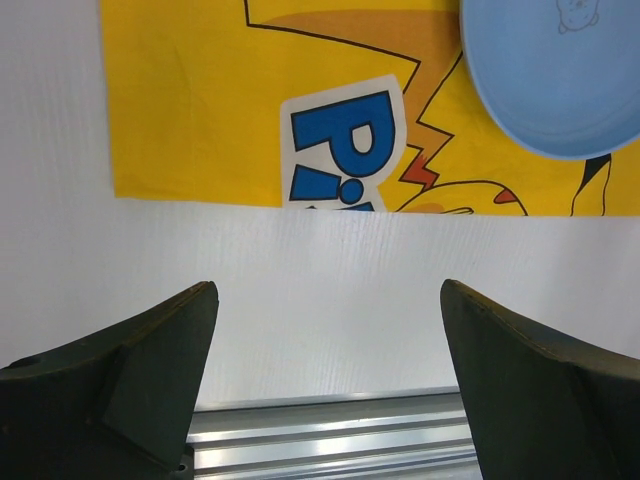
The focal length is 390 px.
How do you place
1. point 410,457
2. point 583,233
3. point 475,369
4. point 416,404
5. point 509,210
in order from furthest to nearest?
point 410,457 > point 416,404 > point 583,233 > point 509,210 > point 475,369

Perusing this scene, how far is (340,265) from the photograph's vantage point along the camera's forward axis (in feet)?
0.93

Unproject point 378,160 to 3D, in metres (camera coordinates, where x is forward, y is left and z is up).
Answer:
(0.260, -0.035, 0.053)

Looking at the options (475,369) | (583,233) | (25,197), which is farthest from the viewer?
(583,233)

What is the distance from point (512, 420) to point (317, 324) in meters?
0.21

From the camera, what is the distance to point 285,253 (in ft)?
0.88

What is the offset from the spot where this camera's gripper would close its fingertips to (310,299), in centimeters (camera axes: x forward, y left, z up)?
(14.0, 1.2, -2.4)

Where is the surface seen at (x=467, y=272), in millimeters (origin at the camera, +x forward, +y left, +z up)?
(314, -115, -26)

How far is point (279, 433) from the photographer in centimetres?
33.3

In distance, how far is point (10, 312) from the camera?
0.787 feet

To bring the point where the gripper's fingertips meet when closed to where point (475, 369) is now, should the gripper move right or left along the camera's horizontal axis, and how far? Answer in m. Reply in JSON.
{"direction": "right", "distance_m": 0.043}

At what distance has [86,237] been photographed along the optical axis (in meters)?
0.23

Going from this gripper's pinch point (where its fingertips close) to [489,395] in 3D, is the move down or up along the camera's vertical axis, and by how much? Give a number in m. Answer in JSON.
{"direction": "down", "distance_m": 0.022}

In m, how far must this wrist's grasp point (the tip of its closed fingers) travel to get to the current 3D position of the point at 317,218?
0.12

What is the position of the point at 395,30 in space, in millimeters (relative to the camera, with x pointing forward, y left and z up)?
(230, -42, 125)

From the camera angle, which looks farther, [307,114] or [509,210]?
[509,210]

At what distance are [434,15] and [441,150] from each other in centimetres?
8.3

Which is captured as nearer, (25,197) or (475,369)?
(475,369)

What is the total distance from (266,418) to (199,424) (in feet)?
0.18

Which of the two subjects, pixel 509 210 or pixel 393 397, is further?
pixel 393 397

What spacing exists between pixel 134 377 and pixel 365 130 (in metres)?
0.20

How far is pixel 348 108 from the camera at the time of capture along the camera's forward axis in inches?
9.51

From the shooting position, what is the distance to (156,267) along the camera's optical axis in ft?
0.82

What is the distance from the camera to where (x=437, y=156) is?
0.885ft

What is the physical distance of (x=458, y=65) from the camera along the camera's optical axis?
24.7 centimetres

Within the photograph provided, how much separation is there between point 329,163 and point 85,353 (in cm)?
19.4

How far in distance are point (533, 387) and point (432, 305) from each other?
243mm
